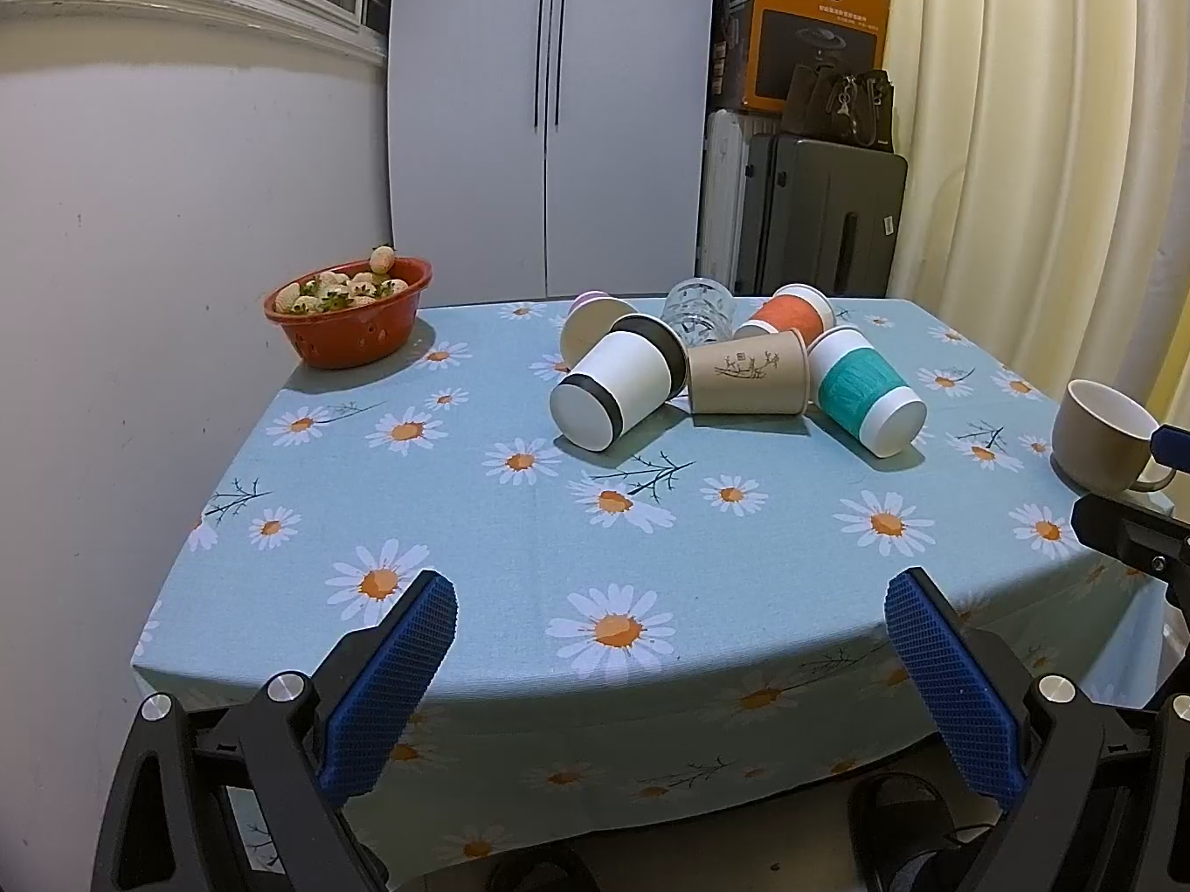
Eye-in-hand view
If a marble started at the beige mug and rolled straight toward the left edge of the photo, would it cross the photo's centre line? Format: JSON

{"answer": "yes"}

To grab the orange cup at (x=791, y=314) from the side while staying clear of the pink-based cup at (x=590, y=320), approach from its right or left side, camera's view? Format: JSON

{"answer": "right"}

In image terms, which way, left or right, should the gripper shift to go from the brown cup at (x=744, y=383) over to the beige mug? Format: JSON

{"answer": "right"}

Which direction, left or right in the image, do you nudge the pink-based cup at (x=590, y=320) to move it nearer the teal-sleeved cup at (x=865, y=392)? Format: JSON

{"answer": "right"}

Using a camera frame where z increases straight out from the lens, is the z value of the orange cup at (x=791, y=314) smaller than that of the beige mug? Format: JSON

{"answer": "no"}

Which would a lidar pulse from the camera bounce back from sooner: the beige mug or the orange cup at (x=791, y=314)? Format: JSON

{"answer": "the beige mug"}

